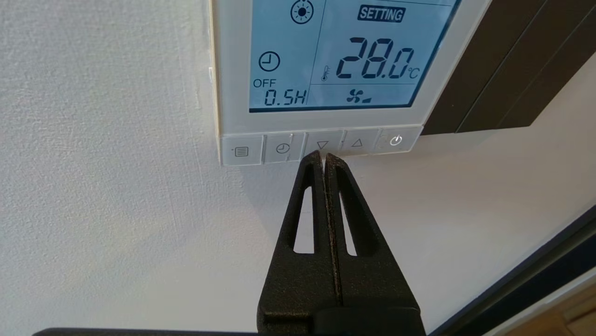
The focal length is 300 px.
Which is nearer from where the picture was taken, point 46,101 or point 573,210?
point 46,101

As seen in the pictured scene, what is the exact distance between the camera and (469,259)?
340 mm

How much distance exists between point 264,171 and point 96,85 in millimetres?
77

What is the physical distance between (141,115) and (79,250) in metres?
0.090

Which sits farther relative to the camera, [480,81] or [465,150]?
[465,150]

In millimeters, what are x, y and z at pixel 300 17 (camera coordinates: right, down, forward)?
(0, -44, 86)

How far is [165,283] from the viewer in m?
0.197

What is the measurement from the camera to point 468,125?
0.497ft

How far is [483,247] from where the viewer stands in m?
0.324

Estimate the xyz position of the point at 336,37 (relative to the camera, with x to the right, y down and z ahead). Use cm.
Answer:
(1.2, -4.2, 9.4)

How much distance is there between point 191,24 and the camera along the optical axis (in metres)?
0.094

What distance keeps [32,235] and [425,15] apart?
18.3cm

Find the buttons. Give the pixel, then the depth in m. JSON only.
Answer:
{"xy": [321, 145], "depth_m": 0.119}

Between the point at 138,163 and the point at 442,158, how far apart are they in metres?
0.165

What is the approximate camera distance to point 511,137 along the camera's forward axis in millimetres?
189

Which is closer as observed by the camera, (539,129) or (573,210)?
(539,129)

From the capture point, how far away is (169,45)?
0.097 m

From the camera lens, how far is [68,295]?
17.4 cm
